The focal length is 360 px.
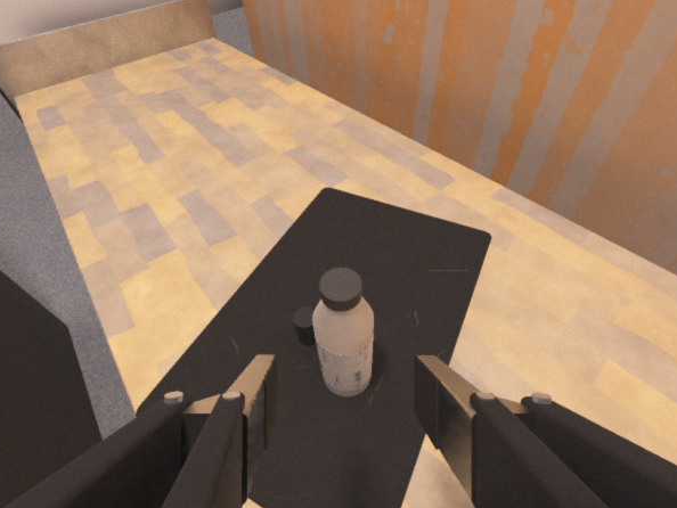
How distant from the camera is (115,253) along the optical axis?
0.49 metres

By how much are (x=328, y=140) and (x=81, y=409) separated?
3.612 feet

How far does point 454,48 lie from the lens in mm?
643

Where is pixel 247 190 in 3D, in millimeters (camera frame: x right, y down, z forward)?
(-148, -103, 575)

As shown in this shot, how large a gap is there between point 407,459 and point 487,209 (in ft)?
1.16

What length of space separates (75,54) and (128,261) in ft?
2.58

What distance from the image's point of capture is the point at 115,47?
954 mm

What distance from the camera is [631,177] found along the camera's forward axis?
53.1 cm

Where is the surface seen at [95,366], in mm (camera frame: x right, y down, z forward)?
(-864, 399, 1238)

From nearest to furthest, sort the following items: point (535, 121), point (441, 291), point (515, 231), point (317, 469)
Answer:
1. point (317, 469)
2. point (441, 291)
3. point (515, 231)
4. point (535, 121)

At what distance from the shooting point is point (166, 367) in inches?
14.85

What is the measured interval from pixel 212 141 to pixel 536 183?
607 mm

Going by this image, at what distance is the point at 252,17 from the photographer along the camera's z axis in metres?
1.11

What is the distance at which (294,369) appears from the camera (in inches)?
14.51

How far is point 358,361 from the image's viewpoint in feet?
0.97

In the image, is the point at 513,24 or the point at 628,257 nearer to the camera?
the point at 628,257

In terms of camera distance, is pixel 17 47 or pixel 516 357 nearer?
pixel 516 357
